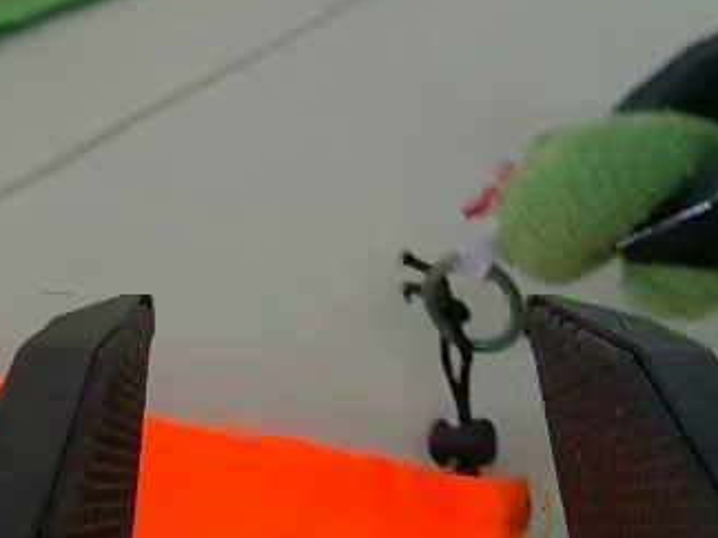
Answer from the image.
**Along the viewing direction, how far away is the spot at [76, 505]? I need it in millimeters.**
approx. 66 millimeters

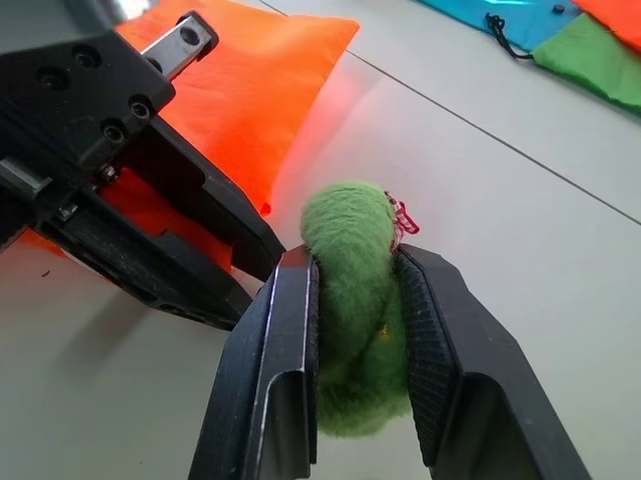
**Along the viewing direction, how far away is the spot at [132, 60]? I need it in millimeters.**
approx. 102 millimeters

